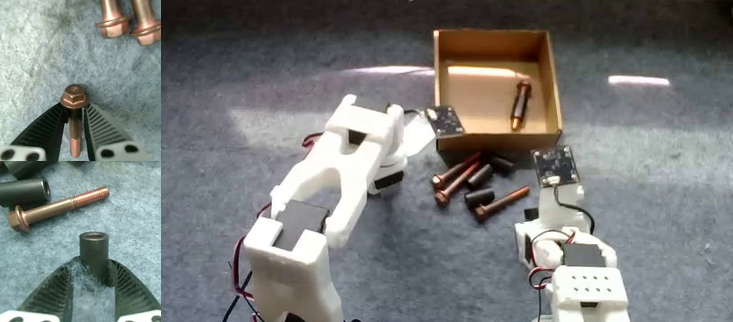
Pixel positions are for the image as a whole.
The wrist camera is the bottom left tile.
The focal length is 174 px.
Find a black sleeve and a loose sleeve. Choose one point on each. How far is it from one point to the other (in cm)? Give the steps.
Black sleeve: at (94, 248), depth ≈ 9.9 cm
Loose sleeve: at (23, 192), depth ≈ 12.2 cm
Gap in the image plane ≈ 6.2 cm
Depth gap = 12.2 − 9.9 = 2.3 cm
Straight-line distance = √(gap in the image plane² + depth gap²) = √(6.2² + 2.3²) = 6.6 cm
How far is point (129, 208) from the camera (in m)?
0.14
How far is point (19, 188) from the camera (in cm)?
12.1
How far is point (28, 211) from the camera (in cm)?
12.5
